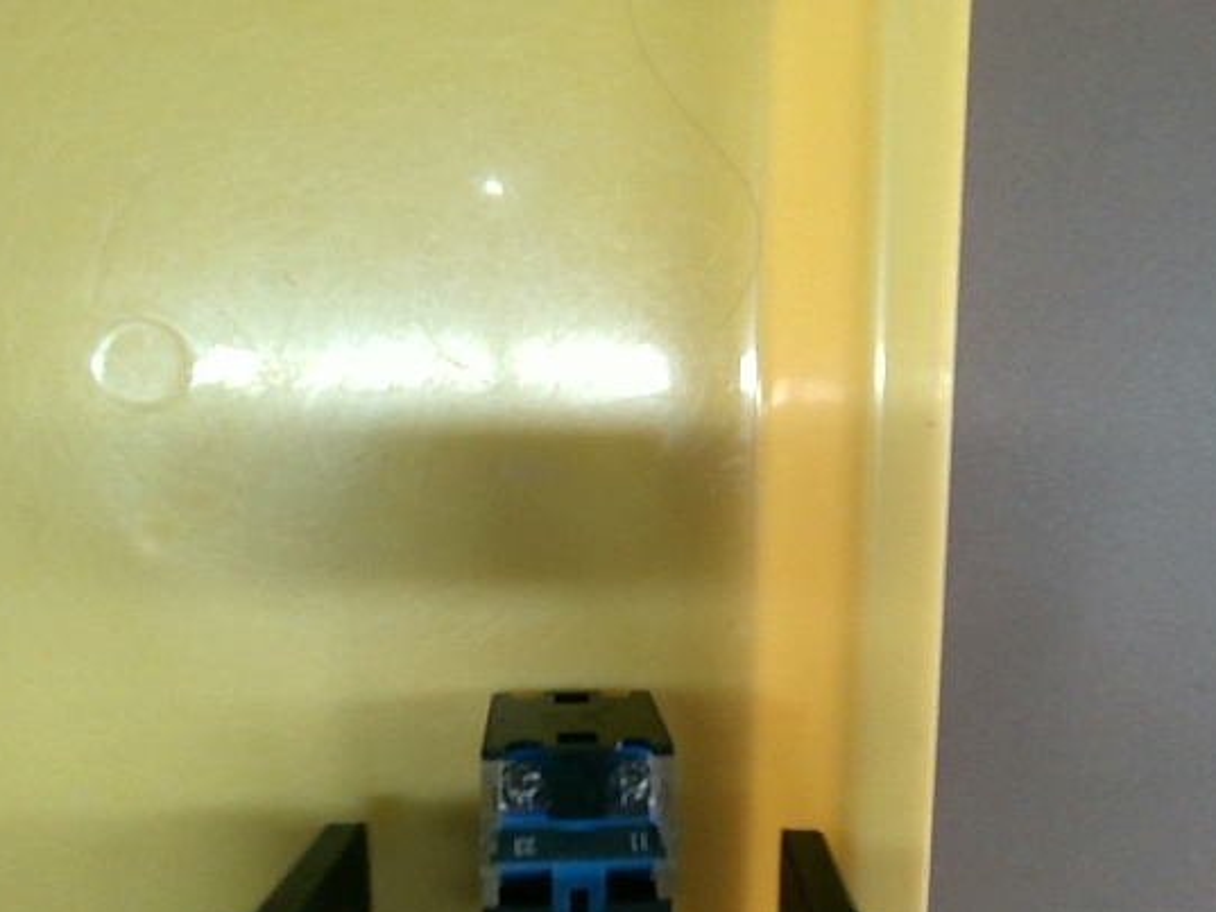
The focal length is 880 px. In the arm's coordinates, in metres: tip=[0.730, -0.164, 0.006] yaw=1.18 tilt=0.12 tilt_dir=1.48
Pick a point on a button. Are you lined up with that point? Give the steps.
Button: pixel (576, 845)
Spot straight below the gripper: (579, 865)
Error right in the image ≈ -0.002 m
Error up in the image ≈ 0.016 m
Image right, in the arm's axes = (cos(yaw), sin(yaw)) = (cos(1.18), sin(1.18)) = (0.381, 0.925)
Image up, in the arm's axes = (-sin(yaw), cos(yaw)) = (-0.925, 0.381)
Move = error right × image right + error up × image up = -0.002 × (0.381, 0.925) + 0.016 × (-0.925, 0.381) = (-0.016, 0.004) m
Target = tip + move = (0.730, -0.164) + (-0.016, 0.004) = (0.714, -0.160) m
Distance to move = √((-0.016)² + 0.004²) = 0.016 m
Lined up (within 0.02 m)? 0.016 < 0.02, so yes
